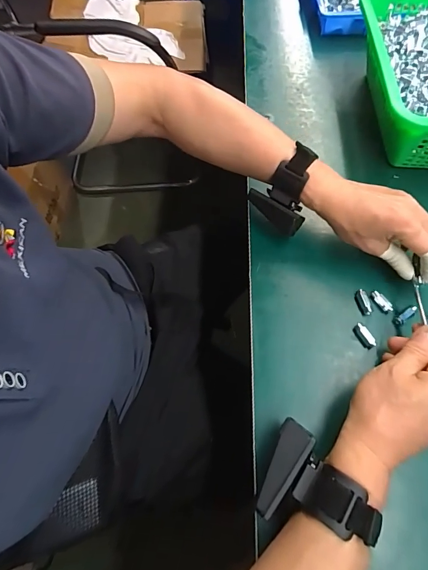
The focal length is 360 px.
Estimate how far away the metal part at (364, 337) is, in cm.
38.4
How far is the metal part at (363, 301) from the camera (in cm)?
40.3
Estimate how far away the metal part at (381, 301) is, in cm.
40.6
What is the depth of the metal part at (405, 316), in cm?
39.6
